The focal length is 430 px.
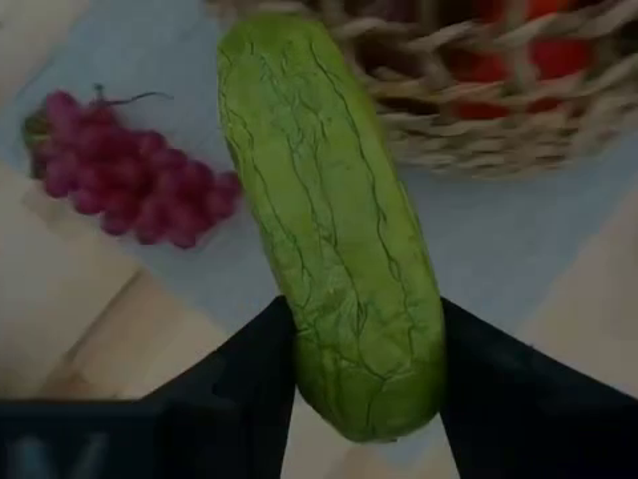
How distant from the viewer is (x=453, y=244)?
0.926ft

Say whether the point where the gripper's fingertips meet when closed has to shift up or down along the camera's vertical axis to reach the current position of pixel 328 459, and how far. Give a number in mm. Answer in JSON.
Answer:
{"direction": "down", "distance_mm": 125}

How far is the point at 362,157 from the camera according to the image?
9.1 centimetres

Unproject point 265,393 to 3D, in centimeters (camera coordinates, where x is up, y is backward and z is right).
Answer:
(-2.4, -6.7, -0.8)

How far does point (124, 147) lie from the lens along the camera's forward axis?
0.840 ft

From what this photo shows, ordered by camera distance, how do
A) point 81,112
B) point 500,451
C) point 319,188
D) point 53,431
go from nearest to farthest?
1. point 53,431
2. point 500,451
3. point 319,188
4. point 81,112

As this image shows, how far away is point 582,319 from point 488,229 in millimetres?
87

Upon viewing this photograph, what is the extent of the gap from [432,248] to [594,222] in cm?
11.0

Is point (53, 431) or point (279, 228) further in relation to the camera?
point (279, 228)

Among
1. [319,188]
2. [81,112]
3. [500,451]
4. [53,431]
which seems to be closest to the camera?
[53,431]

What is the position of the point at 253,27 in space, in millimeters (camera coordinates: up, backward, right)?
(48, -99, -15)

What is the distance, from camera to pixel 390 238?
0.291 ft

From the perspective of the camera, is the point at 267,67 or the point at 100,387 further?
the point at 100,387

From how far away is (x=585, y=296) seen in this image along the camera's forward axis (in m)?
0.280

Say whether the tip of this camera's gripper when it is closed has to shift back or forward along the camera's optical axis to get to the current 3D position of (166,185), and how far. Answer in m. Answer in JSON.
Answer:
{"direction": "forward", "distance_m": 0.140}

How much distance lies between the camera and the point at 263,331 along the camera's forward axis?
0.081 m

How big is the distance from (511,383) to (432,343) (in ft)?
0.076

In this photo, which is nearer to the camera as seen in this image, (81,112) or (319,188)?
(319,188)

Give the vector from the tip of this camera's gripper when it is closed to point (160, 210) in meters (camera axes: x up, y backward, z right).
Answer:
(0.037, -0.142, -0.104)

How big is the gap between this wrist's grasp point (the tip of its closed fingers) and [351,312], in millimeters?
23

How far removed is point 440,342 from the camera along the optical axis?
8.6 cm

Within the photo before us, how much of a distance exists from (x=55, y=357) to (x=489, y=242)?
29.9 cm

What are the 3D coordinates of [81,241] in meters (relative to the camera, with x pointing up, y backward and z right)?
(-0.001, -0.287, -0.158)

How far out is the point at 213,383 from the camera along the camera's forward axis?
6.2 centimetres

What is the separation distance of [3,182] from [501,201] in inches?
13.08

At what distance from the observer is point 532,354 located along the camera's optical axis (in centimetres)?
7.3
